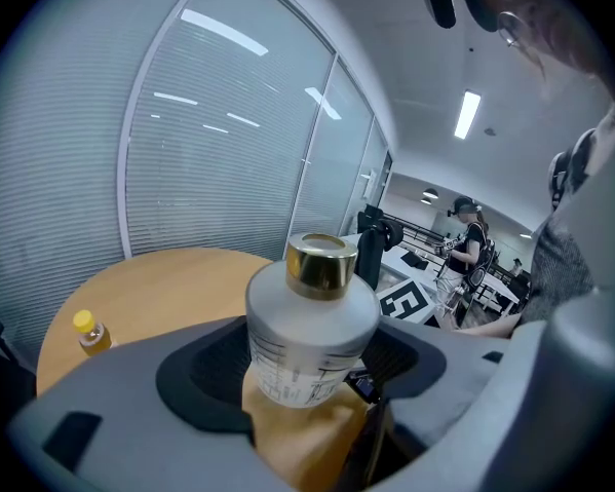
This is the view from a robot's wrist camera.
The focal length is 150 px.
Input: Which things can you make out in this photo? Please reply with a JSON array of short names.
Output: ["white bottle with gold cap", "small bottle with yellow cap", "round table", "gripper", "glass partition", "black-and-white marker", "person in a cap", "ceiling lights"]
Input: What's the camera depth reading for point column 376, row 251? (in m)
Output: 0.917 m
Input: In terms of distance from the camera, does the small container seen at column 312, row 328 exceed point column 280, row 232? (yes/no)
Output: no
Input: I want to know how far point column 449, row 226 is from the camera. (in m)
Output: 4.100 m
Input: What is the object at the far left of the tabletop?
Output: A small bottle with a yellow cap
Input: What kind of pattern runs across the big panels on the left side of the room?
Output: Thin horizontal lines
Input: Out of point column 412, row 159 and point column 182, row 248, which one is the farther away?
Output: point column 412, row 159
